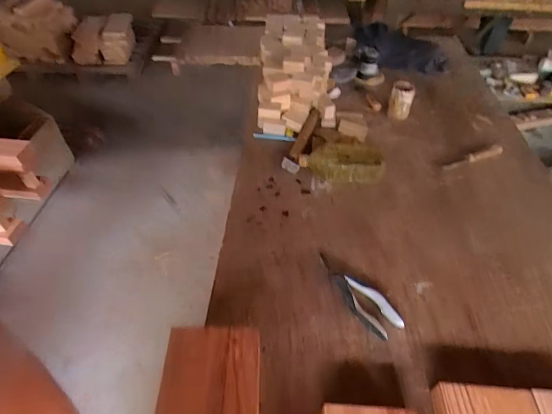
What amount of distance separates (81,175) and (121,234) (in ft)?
1.450

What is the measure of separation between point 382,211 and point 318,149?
21.7 centimetres

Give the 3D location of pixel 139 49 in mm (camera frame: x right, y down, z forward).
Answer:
(-955, -1101, 2429)

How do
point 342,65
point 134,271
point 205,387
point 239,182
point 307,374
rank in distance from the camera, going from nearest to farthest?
point 205,387 → point 307,374 → point 239,182 → point 342,65 → point 134,271

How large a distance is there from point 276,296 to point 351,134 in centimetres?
54.5

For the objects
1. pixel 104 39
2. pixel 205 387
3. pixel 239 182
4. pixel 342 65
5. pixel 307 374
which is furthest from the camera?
pixel 104 39

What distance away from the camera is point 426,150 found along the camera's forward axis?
0.946m

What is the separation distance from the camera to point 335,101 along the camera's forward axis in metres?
1.073

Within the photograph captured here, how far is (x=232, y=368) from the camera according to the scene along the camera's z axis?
0.496m

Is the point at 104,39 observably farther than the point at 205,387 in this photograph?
Yes

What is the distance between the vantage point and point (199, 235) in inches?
67.29

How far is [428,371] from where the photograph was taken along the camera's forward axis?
0.580m

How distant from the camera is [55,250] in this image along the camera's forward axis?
63.36 inches

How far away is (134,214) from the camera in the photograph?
1.856m

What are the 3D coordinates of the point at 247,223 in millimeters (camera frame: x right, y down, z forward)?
(-64, 38, 781)

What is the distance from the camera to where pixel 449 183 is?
0.883m

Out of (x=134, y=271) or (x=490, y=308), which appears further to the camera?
(x=134, y=271)

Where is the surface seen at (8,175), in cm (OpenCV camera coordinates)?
(-101.2, -12.0, 131.3)

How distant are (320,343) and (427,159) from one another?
0.584m

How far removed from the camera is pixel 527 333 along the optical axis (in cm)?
62.1

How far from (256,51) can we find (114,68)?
3.643ft

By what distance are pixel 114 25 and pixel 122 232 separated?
1.481m

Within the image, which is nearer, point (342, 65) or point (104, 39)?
point (342, 65)
